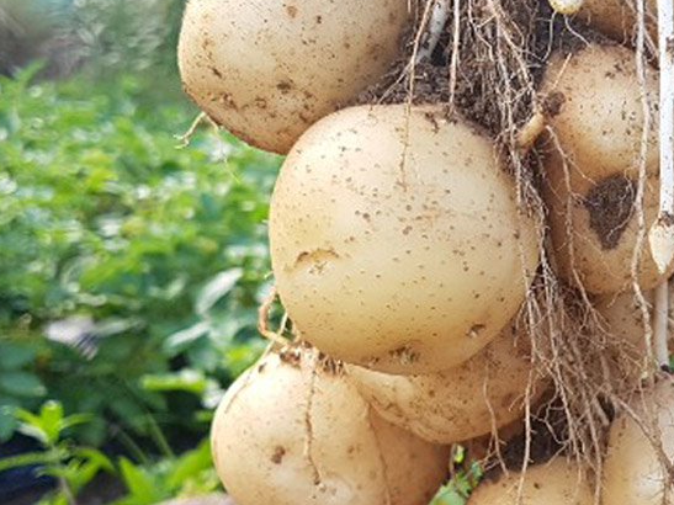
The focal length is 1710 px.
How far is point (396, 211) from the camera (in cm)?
48.3
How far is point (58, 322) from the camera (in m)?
1.033
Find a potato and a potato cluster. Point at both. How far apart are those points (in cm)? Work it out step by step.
Potato: at (401, 239), depth ≈ 48.2 cm
Potato cluster: at (462, 309), depth ≈ 48.6 cm
Offset across the image ≈ 2.6 cm
Depth offset = 48.6 - 48.2 = 0.4 cm
Straight-line distance = √(offset across the image² + depth offset²) = √(2.6² + 0.4²) = 2.6 cm
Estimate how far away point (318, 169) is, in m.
0.488
